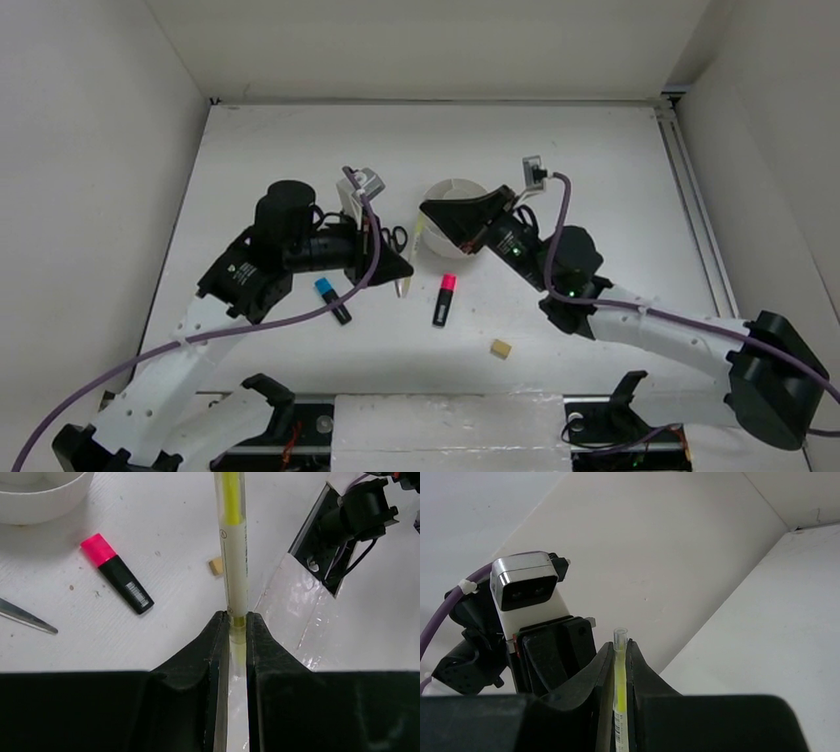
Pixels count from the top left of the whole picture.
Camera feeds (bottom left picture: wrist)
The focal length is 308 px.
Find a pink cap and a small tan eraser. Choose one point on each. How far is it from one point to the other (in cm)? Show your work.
Pink cap: pixel (98, 549), depth ≈ 34.7 cm
Small tan eraser: pixel (215, 566), depth ≈ 43.3 cm
Difference across the image ≈ 12.4 cm
Depth difference = 43.3 − 34.7 = 8.6 cm
Straight-line distance = √(difference across the image² + depth difference²) = √(12.4² + 8.6²) = 15.1 cm
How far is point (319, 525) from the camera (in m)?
0.567
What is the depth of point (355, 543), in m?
0.636
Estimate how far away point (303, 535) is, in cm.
55.4
